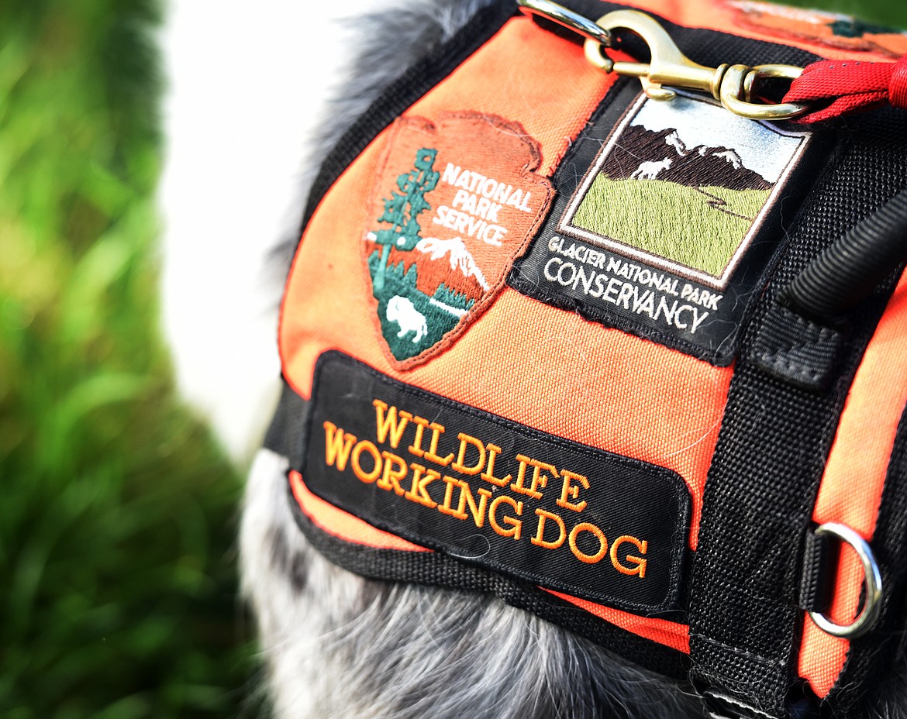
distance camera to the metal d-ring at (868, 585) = 37.7 centimetres.
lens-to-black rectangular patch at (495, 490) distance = 42.9 centimetres.
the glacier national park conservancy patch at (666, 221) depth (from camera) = 41.3 centimetres.
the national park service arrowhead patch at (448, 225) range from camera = 43.9 centimetres.
